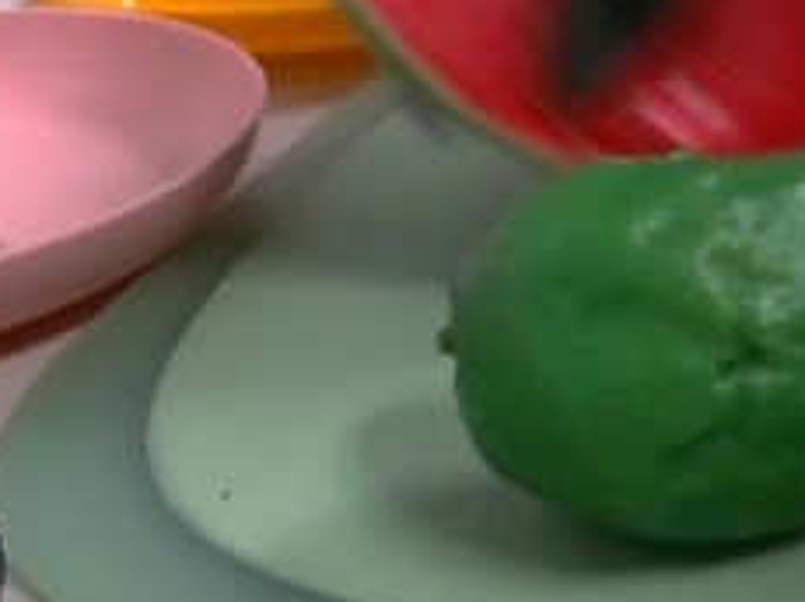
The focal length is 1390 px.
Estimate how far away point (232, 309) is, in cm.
27.2
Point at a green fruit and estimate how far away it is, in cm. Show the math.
Location: (708, 348)
Opposite edges: (717, 162), (717, 544)
Size in the image = 544 - 162 = 382 px
Physical size ≈ 4.9 cm
Distance from the camera = focal length × physical size / size in the image = 1390 × 4.9 / 382 = 17.8 cm
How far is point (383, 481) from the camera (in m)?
0.217
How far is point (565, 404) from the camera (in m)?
0.174
